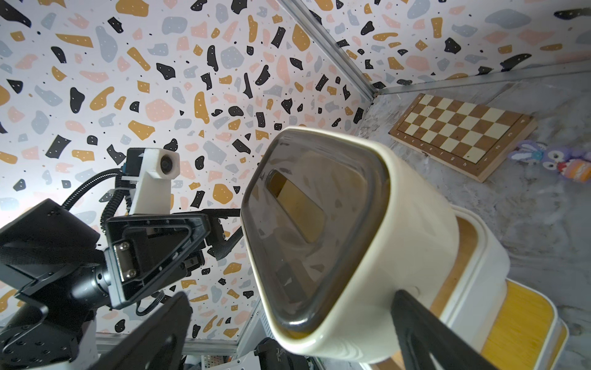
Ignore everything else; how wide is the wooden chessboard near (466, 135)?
About 130 mm

